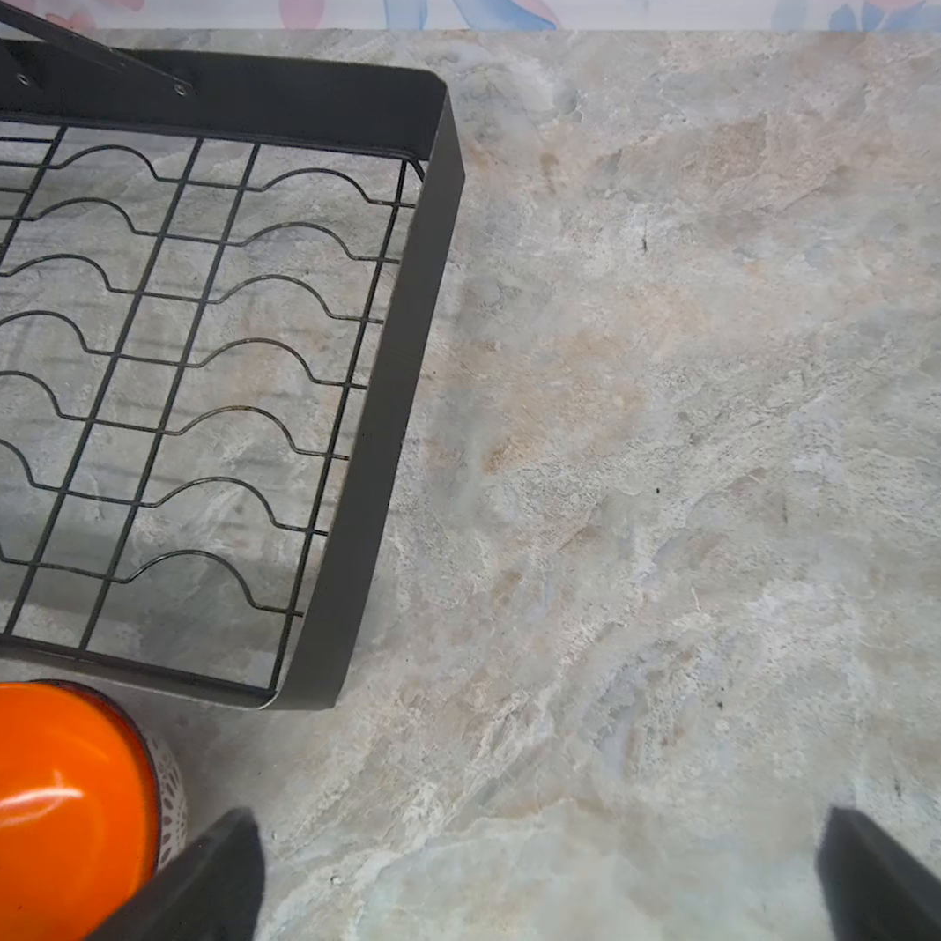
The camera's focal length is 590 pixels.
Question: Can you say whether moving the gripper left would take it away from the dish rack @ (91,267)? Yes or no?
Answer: no

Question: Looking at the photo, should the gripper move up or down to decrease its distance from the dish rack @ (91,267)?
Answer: up

